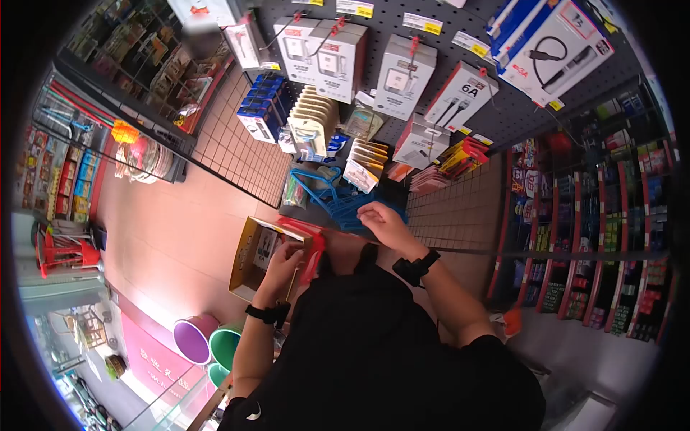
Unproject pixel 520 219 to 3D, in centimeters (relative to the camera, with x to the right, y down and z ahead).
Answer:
(124.0, 2.4, 124.9)

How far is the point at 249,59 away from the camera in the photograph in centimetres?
35.3

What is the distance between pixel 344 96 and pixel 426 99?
204 millimetres

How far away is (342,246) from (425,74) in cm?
128.8

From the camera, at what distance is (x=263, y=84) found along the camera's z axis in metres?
0.49

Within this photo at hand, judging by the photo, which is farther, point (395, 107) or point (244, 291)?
point (244, 291)

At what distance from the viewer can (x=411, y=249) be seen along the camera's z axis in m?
0.42

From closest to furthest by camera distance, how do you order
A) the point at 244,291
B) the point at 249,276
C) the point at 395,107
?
the point at 395,107 → the point at 244,291 → the point at 249,276

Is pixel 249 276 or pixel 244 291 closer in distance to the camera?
pixel 244 291

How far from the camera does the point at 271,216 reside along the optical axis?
4.534 ft

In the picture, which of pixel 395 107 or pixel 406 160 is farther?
pixel 406 160

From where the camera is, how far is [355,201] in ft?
4.02

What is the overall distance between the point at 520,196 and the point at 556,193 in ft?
1.05

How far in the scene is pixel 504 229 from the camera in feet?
4.51

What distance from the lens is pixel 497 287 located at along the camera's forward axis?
1252 mm

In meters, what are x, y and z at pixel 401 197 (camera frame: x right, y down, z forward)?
(0.331, -0.123, 1.360)

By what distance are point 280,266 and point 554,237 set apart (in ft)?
5.06

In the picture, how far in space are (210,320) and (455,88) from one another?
1826mm

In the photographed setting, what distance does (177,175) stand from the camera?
1369mm

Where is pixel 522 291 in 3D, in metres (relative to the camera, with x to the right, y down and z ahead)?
(1.121, 0.484, 1.040)

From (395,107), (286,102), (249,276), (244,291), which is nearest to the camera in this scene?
(395,107)

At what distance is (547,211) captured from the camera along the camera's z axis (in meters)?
1.05

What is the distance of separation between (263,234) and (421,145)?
71.0 cm
